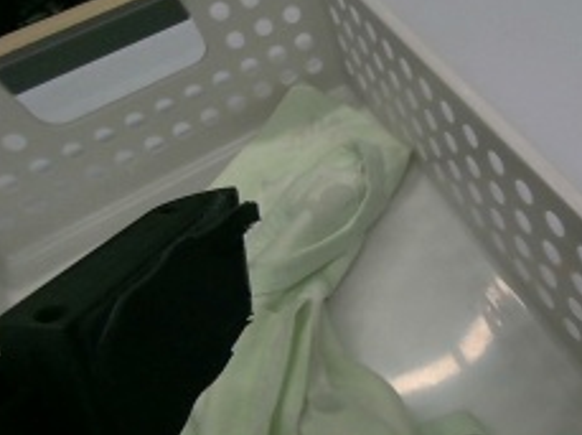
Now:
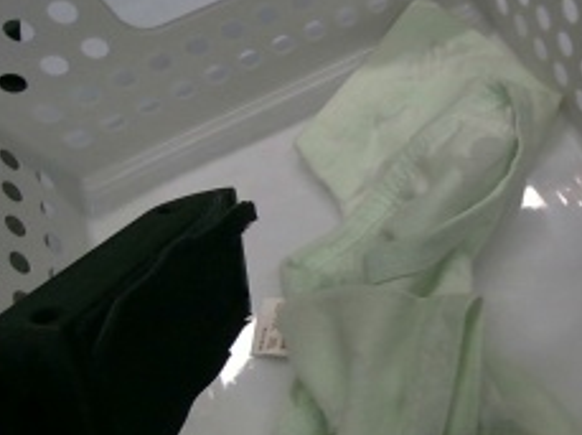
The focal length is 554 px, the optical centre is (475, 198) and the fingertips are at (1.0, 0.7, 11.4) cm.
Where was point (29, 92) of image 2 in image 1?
out of view
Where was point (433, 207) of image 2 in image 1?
[287, 241]
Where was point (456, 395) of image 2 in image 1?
[288, 378]
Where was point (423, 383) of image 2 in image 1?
[265, 373]
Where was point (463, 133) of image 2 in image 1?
[318, 183]
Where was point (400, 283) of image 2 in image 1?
[257, 302]
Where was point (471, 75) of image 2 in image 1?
[342, 141]
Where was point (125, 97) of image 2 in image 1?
[43, 183]
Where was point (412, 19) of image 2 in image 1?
[293, 101]
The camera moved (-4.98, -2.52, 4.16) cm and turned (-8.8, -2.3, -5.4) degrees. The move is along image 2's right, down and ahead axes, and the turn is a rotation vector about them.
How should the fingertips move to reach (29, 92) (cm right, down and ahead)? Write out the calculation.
Same point in image 1: out of view, so can't triangulate
Depth by eye ~ 19.8 cm
Right of the camera ~ -16.2 cm
Down from the camera ~ -3.8 cm
Offset = (right, down, depth) - fingertips = (-16.2, -3.8, 19.8) - (1.0, 0.7, 11.4) = (-17.2, -4.5, 8.4) cm
Between the fingers? no
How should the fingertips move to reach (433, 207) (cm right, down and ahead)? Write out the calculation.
Same point in image 1: (287, 241)
Lens distortion: small
Corrected for the turn = (287, 241) rotated by (8.8, 2.3, 5.4) degrees = (312, 139)
Disparity in x = 312 - 433 = -121 px
Pixels from centre = 312 - 475 = -163 px
Depth = (focal length * move right - pixels from centre * move ahead) / disparity = (554 * (-4.98) - (-163) * 4.16) / (-121) = (-2758.92 - (-678.08)) / (-121) = -2080.84 / (-121) = 17.2 cm
Right of the camera = (x - centre x) * depth / focal length = (433 - 475) * 17.2 / 554 = -1.3 cm
Down from the camera = (y - centre y) * depth / focal length = (207 - 198) * 17.2 / 554 = 0.3 cm
Offset = (right, down, depth) - fingertips = (-1.3, 0.3, 17.2) - (1.0, 0.7, 11.4) = (-2.3, -0.4, 5.8) cm
Between the fingers? no
